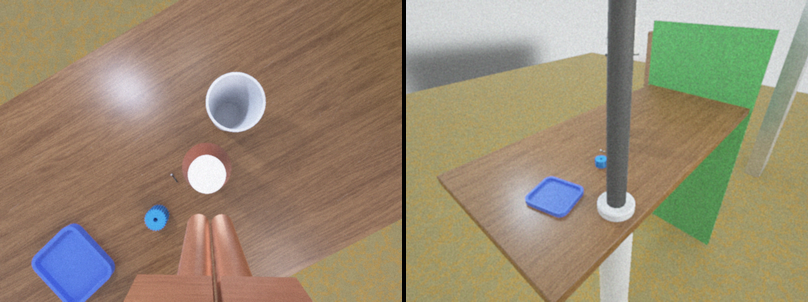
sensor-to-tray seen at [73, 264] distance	31.6 centimetres
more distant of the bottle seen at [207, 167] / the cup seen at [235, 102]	the cup
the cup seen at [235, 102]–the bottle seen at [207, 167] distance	18.7 centimetres
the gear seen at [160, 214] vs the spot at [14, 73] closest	the gear seen at [160, 214]
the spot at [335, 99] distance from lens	30.0 centimetres
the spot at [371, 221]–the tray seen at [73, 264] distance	54.2 centimetres
